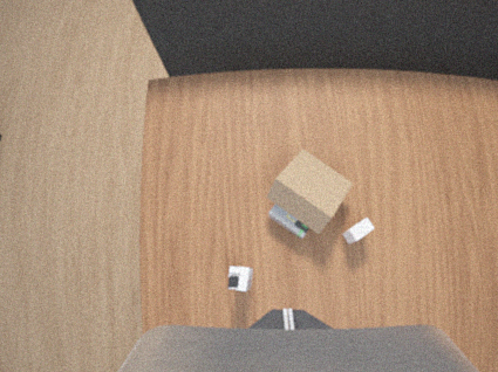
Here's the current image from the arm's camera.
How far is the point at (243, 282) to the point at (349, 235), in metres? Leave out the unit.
0.20
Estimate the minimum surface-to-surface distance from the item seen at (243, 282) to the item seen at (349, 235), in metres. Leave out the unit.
0.16
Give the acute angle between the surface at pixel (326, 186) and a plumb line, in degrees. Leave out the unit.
59
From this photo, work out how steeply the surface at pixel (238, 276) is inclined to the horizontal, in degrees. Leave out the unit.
0
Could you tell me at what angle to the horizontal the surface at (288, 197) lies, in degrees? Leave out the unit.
59
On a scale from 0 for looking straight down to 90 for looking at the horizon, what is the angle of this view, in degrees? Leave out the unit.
15
